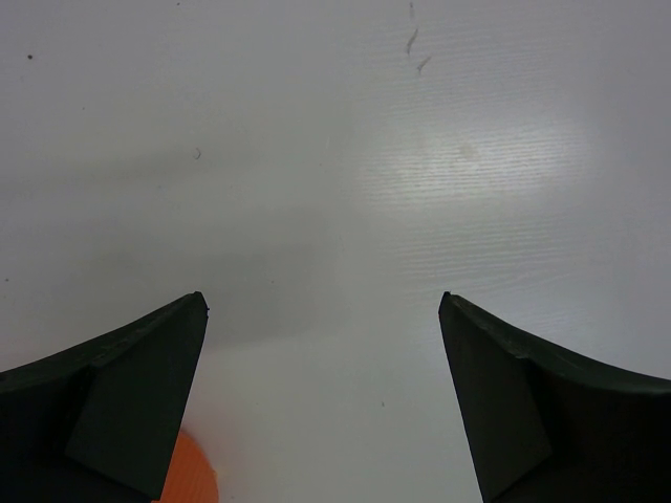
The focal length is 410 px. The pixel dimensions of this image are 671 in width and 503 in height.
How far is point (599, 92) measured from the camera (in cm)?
30.0

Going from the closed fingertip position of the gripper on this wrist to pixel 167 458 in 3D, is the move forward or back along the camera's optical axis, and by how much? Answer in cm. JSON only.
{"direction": "back", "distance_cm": 3.3}

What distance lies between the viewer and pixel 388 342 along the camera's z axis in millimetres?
321

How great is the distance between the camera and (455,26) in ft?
0.937

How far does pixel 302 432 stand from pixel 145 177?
9.01 inches

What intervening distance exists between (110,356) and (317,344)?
0.775ft

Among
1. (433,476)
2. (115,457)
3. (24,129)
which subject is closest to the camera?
(115,457)

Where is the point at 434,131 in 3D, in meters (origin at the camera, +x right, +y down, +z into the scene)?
(0.069, -0.087, 0.297)

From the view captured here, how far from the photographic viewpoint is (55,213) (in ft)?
0.946

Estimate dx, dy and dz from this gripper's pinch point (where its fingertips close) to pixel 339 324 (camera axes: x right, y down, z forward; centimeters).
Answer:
(0.6, 3.7, 16.7)

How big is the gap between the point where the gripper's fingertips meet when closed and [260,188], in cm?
16.7

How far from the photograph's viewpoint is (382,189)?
11.86 inches

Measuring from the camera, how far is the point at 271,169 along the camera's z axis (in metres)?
0.294

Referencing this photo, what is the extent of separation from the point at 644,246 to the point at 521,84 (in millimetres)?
163

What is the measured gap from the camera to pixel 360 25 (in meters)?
0.281

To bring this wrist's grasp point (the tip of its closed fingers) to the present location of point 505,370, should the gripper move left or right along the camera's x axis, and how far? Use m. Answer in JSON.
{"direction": "right", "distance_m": 0.044}

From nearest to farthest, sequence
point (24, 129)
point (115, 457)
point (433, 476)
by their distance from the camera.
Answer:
1. point (115, 457)
2. point (24, 129)
3. point (433, 476)

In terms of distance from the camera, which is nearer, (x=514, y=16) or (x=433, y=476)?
(x=514, y=16)

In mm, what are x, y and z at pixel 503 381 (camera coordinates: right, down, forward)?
(37, 30, 93)

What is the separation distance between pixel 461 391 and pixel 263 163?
8.57 inches

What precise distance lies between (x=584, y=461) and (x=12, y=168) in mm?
355

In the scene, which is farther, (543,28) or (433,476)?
(433,476)

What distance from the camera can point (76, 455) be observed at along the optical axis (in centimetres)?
7.7

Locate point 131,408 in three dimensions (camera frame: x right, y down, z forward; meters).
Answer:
(-0.049, 0.037, 0.097)

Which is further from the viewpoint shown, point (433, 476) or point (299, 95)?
point (433, 476)

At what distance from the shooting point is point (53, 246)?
0.292m
